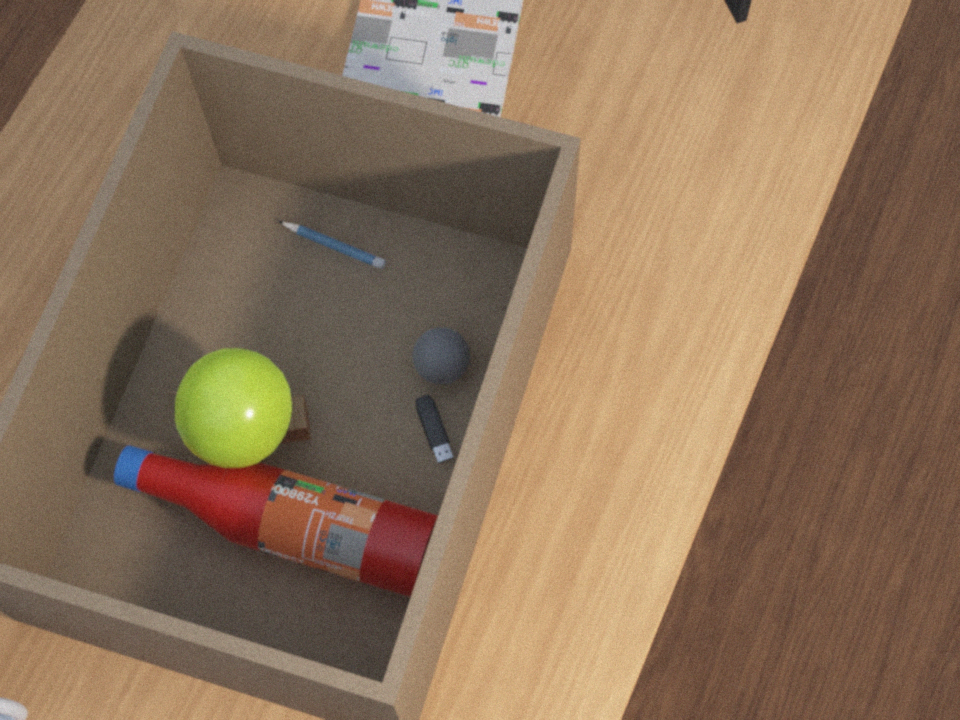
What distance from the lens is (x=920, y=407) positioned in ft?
6.874

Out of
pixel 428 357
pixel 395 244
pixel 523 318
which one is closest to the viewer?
pixel 523 318

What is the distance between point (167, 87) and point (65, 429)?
249 mm

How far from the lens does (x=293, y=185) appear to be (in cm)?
121.7

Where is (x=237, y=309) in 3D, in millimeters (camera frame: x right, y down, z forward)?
(-187, -39, 1176)

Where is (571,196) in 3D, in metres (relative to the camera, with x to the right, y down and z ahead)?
(0.065, -0.116, 1.084)

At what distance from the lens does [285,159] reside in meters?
1.181

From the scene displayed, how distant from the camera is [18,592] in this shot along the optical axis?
0.947 metres

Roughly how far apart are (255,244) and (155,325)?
0.101 m

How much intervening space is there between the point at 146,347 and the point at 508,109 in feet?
1.144

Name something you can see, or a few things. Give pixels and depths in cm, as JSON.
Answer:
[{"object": "ball", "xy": [441, 355], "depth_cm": 111.4}, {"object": "pen", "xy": [336, 245], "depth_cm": 118.7}]

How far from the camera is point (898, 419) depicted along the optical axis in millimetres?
2089

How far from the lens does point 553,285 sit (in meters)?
1.136

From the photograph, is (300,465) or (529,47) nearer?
(300,465)

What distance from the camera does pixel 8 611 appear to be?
41.43 inches

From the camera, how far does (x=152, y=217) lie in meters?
1.109

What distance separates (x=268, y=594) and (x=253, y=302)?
0.758 ft

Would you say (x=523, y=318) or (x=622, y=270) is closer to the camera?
(x=523, y=318)
